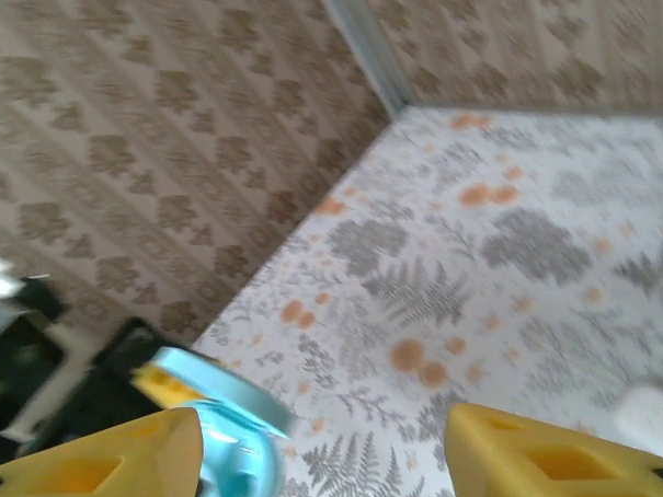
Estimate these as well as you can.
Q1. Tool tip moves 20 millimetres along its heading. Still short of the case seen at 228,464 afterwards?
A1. Yes.

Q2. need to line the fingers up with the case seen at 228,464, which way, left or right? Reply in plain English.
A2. The side of the gripper that the case seen at 228,464 is on is the left.

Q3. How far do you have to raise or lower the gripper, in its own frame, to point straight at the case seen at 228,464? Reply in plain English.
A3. Aligning the fingers with the case seen at 228,464, as seen in the wrist camera, takes a vertical move of 67 millimetres down.

